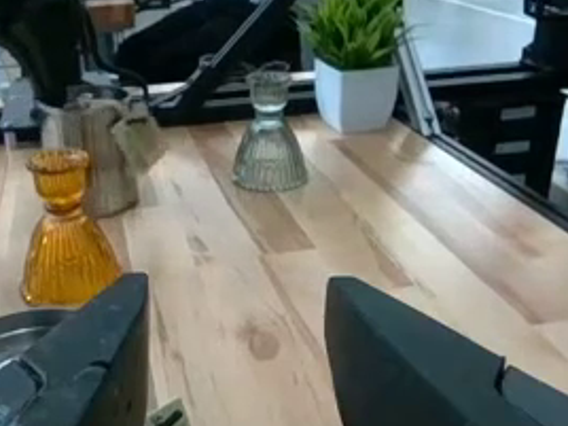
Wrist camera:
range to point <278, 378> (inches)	14.9
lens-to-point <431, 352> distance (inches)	3.2
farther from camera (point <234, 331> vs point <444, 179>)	point <444, 179>
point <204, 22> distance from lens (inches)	74.9
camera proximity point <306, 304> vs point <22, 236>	point <306, 304>
